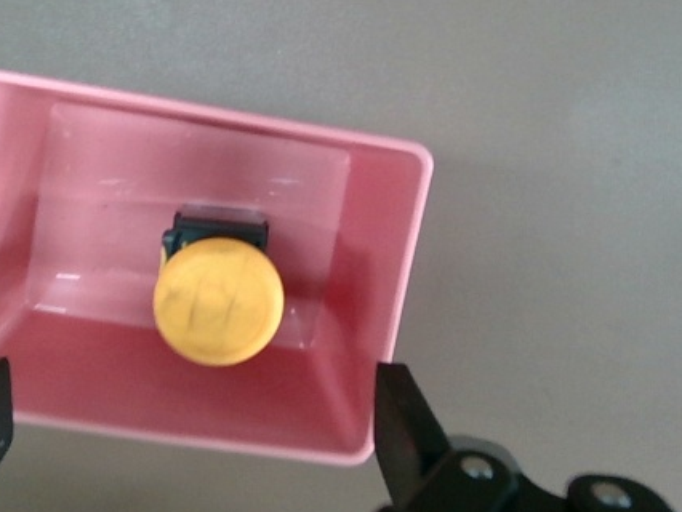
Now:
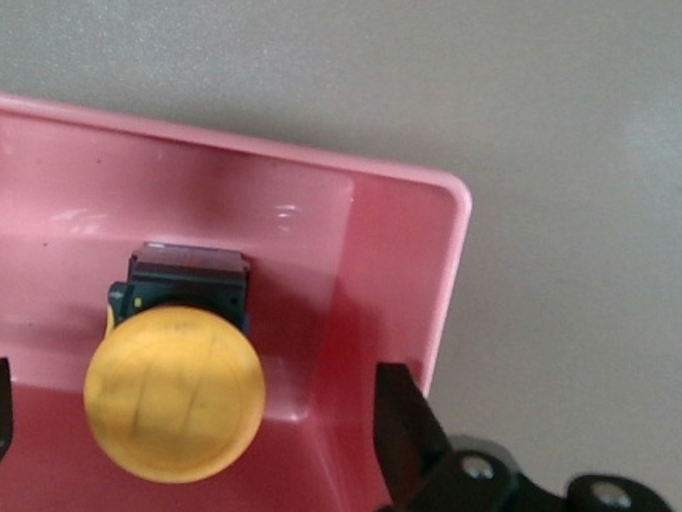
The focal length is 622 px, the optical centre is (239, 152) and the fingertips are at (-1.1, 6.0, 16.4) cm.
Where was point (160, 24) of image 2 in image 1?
[195, 31]
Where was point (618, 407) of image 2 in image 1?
[565, 345]
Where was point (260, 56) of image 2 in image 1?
[274, 55]
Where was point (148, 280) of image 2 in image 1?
[191, 228]
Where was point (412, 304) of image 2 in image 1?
[391, 250]
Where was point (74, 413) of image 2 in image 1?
[129, 338]
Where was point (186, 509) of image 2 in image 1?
[220, 405]
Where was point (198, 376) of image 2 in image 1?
[235, 286]
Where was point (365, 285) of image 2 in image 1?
[358, 237]
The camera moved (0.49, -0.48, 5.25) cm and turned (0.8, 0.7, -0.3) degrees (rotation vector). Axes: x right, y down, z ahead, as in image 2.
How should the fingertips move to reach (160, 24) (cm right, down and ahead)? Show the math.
In image 1: (195, 31)
Lens distortion: small
With the camera's turn undone = (195, 31) rotated by (-0.8, -0.7, 0.3) degrees = (188, 40)
Parallax in x = 188 - 160 = 28 px
Pixels from centre = 188 - 239 = -51 px
Depth = (focal length · move right - pixels from centre · move ahead) / parallax = (622 · 0.49 - (-51) · 5.25) / 28 = (304.78 - (-267.75)) / 28 = 572.53 / 28 = 20.4 cm
Right of the camera = (x - centre x) · depth / focal length = (160 - 239) · 20.4 / 622 = -2.6 cm
Down from the camera = (y - centre y) · depth / focal length = (24 - 152) · 20.4 / 622 = -4.2 cm
Offset = (right, down, depth) - fingertips = (-2.6, -4.2, 20.4) - (-1.1, 6.0, 16.4) = (-1.5, -10.2, 4.0) cm
Between the fingers? no
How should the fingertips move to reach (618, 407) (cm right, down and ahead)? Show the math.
In image 1: (565, 345)
Lens distortion: small
With the camera's turn undone = (565, 345) rotated by (-0.8, -0.7, 0.3) degrees = (556, 355)
Parallax in x = 556 - 618 = -62 px
Pixels from centre = 556 - 239 = 317 px
Depth = (focal length · move right - pixels from centre · move ahead) / parallax = (622 · 0.49 - 317 · 5.25) / (-62) = (304.78 - 1664.25) / (-62) = -1359.47 / (-62) = 21.9 cm
Right of the camera ≈ 13.5 cm
Down from the camera ≈ 9.1 cm
Offset = (right, down, depth) - fingertips = (13.5, 9.1, 21.9) - (-1.1, 6.0, 16.4) = (14.6, 3.1, 5.5) cm
Between the fingers? no
